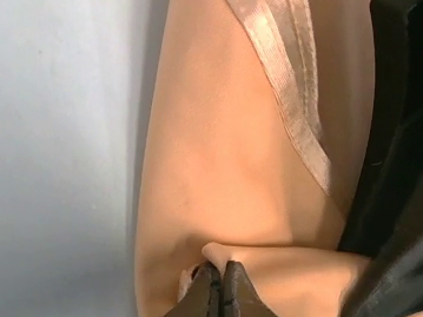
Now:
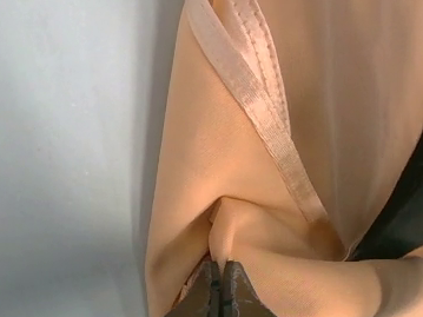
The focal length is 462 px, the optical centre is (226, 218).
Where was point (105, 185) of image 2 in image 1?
[96, 109]
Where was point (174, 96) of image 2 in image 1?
[174, 17]
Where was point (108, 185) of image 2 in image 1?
[100, 110]
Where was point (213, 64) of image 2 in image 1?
out of view
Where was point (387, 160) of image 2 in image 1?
hidden
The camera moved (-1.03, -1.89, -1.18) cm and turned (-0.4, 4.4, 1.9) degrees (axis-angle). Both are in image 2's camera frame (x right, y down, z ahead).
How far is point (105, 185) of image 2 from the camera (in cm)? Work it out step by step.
In image 1: (96, 109)
Lens distortion: small
With the camera's turn undone = (96, 109) rotated by (0.4, -4.4, -1.9) degrees = (53, 108)
Disparity in y = 108 − 185 = -77 px
Pixels from centre = 108 − 218 = -110 px
Depth = (focal length × move down − pixels from centre × move ahead) ÷ disparity = (462 × (-1.89) − (-110) × (-1.18)) ÷ (-77) = (-873.18 − 129.8) ÷ (-77) = -1002.98 ÷ (-77) = 13.0 cm
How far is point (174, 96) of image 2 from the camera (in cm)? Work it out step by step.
In image 1: (174, 17)
Lens distortion: small
With the camera's turn undone = (174, 17) rotated by (0.4, -4.4, -1.9) degrees = (131, 13)
Disparity in y = 13 − 96 = -83 px
Pixels from centre = 13 − 218 = -205 px
Depth = (focal length × move down − pixels from centre × move ahead) ÷ disparity = (462 × (-1.89) − (-205) × (-1.18)) ÷ (-83) = (-873.18 − 241.9) ÷ (-83) = -1115.08 ÷ (-83) = 13.4 cm
